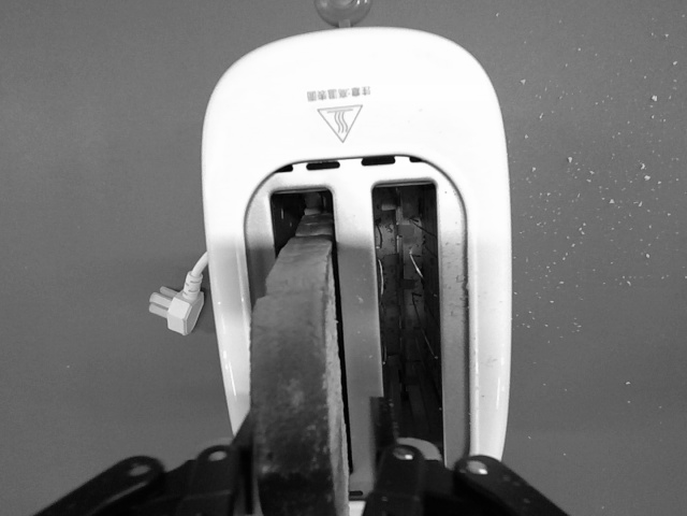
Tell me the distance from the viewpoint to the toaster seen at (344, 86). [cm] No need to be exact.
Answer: Roughly 15 cm
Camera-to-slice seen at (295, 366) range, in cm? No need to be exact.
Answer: Roughly 10 cm
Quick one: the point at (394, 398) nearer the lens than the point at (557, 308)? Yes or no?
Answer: Yes
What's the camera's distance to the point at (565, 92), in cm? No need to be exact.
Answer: Roughly 30 cm
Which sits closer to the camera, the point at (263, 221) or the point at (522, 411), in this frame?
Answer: The point at (263, 221)
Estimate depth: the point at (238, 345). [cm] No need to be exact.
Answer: Roughly 18 cm
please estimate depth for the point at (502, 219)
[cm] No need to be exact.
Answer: Roughly 16 cm
